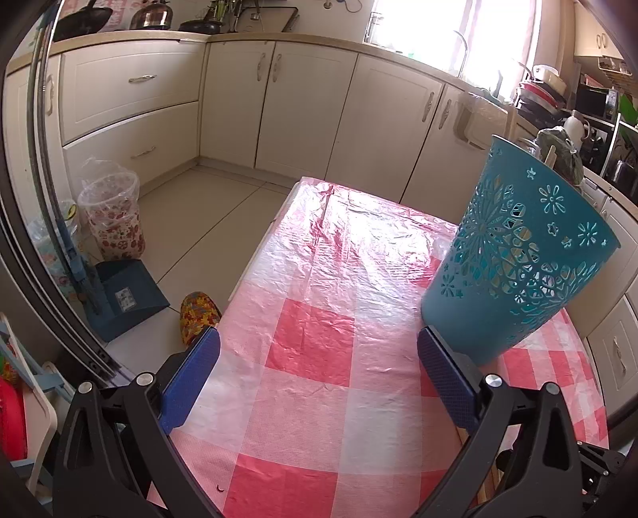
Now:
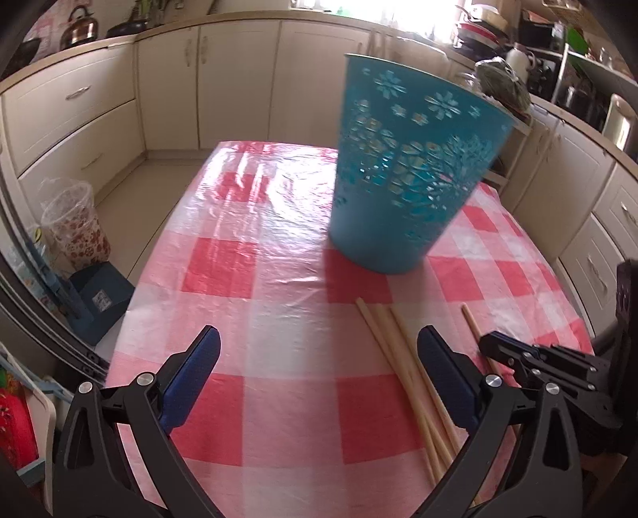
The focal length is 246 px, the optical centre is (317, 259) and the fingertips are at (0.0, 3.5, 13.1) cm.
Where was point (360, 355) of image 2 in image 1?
[444, 450]
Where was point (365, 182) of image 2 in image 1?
[493, 285]
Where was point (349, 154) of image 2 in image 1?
[480, 248]
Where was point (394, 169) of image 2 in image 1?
[526, 282]
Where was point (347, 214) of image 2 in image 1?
[456, 306]
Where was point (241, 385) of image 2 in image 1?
[334, 481]
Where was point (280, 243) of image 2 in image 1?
[377, 321]
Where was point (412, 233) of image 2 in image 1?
[512, 336]
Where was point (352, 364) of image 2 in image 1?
[436, 459]
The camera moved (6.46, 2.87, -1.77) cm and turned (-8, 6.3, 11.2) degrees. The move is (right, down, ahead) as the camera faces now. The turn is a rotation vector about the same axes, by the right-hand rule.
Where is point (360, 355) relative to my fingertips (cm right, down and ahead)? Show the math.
Same point in image 1: (444, 450)
Lens distortion: too large to triangulate
Depth ≈ 15.3 cm
Right of the camera ≈ 2.9 cm
Down from the camera ≈ 6.4 cm
From the fingertips = (right, down, depth) − fingertips = (2.9, 6.4, 15.3) − (0.0, 3.5, 13.1) = (2.9, 2.9, 2.2) cm
Between the fingers? no
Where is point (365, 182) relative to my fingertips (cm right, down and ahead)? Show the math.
Same point in image 1: (493, 285)
Lens distortion: too large to triangulate
Depth ≈ 15.6 cm
Right of the camera ≈ 3.2 cm
Down from the camera ≈ -5.1 cm
From the fingertips = (right, down, depth) − fingertips = (3.2, -5.1, 15.6) − (0.0, 3.5, 13.1) = (3.2, -8.6, 2.5) cm
Between the fingers? no
